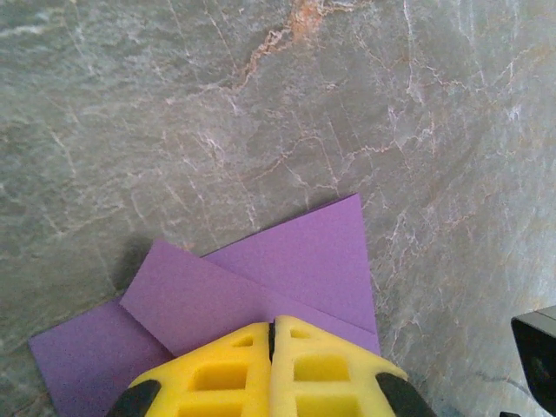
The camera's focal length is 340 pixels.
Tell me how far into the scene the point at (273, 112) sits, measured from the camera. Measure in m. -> Depth: 0.094 m.
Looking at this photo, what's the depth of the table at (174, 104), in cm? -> Looks like 7.6 cm.
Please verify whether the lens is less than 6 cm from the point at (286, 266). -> No
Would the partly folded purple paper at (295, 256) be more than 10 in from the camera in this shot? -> No
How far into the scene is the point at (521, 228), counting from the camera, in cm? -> That's 25.7 cm.
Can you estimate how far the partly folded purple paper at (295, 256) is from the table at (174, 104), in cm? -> Around 5.3 cm.
